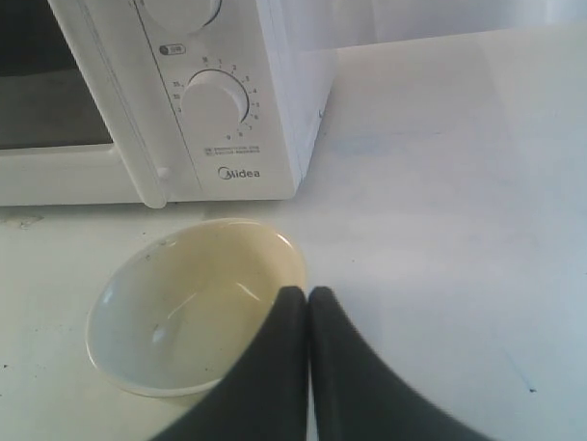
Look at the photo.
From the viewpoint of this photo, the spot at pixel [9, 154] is 0.446 m away.
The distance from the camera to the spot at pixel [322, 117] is 0.518 m.
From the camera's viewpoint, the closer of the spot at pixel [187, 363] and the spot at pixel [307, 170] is the spot at pixel [187, 363].
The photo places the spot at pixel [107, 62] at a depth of 0.320 m.
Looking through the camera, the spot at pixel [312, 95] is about 0.475 m away.
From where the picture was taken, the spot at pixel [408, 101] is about 0.542 m away.
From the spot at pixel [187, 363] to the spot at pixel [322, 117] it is 0.310 m.
